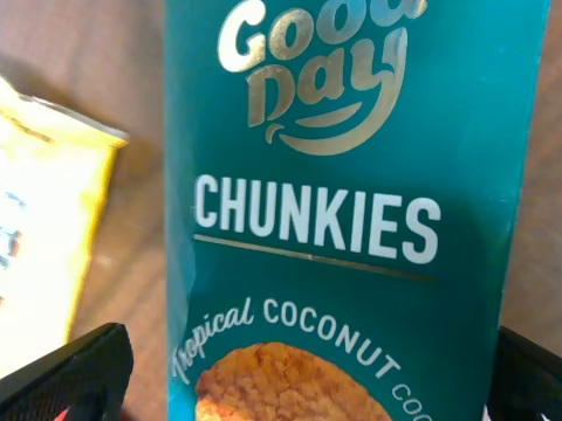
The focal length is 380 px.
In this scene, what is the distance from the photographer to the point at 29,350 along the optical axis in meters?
0.18

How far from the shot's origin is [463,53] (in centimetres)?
6.2

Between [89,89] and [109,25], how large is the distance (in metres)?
0.03

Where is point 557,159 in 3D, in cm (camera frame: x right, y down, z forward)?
(7.0, -1.3, 9.2)

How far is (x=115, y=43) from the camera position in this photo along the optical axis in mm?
157

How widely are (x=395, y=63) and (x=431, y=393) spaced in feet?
0.20

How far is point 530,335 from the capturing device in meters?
0.10

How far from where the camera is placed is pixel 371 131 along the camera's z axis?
6.8cm

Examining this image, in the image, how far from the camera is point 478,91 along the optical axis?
0.06 meters

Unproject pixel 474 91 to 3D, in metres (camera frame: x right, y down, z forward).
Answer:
(0.033, -0.020, 0.062)

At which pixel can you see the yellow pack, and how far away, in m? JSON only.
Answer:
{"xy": [19, 211], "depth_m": 0.158}

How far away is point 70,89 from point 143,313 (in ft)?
0.34

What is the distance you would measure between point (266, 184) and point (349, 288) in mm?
26

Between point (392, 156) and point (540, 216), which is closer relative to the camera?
point (392, 156)

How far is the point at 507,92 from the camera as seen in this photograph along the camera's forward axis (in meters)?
0.06

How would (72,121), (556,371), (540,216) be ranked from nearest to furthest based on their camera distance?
(556,371) < (540,216) < (72,121)

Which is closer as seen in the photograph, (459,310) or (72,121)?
(459,310)

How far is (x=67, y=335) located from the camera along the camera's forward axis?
0.19 metres
